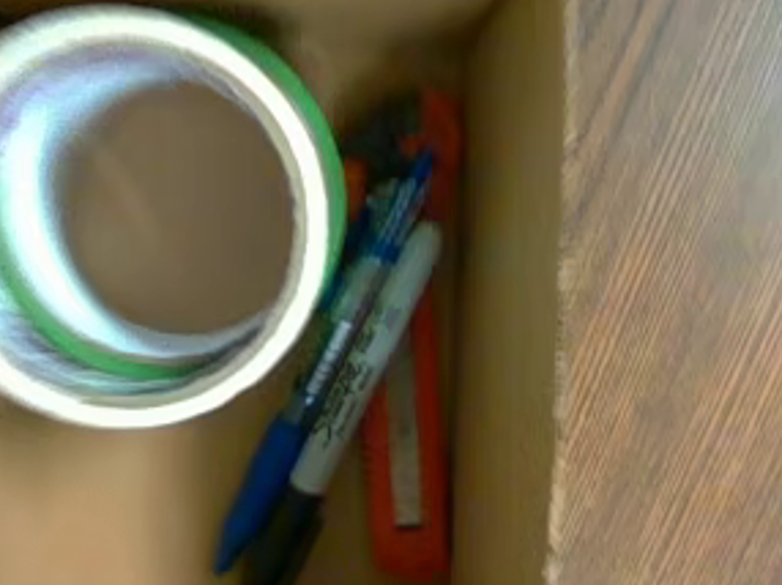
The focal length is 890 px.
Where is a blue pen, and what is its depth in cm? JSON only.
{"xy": [359, 285], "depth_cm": 25.9}
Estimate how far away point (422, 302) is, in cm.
26.6
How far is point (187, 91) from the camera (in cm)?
26.3
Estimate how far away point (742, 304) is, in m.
0.28
